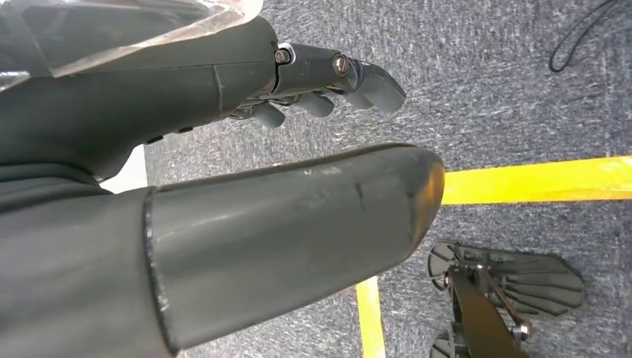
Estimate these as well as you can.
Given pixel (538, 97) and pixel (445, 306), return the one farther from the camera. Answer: pixel (445, 306)
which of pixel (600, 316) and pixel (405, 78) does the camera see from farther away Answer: pixel (405, 78)
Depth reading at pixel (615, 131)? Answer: approximately 43.4 cm
